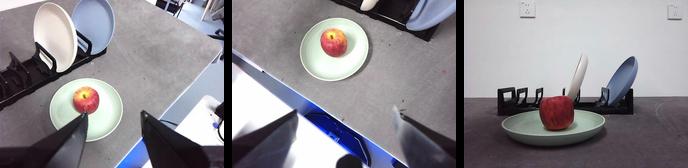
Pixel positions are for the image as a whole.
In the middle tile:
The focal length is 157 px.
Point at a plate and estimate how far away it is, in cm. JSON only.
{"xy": [319, 65], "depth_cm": 46.2}
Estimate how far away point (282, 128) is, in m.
0.100
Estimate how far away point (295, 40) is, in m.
0.504
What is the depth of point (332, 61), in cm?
46.1
